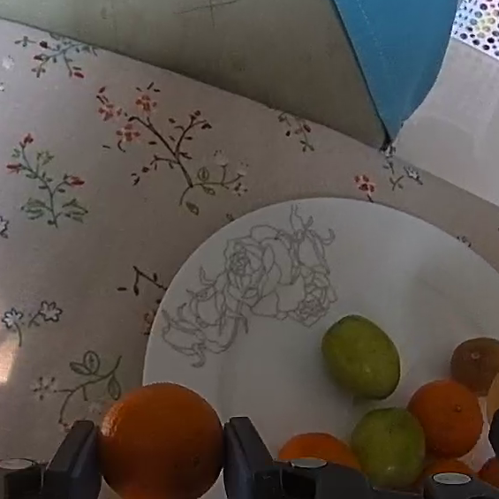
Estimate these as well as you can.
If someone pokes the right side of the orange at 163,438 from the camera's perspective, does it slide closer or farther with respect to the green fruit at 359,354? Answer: farther
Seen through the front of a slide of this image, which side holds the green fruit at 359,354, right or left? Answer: right
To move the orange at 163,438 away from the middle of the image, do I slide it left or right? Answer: left
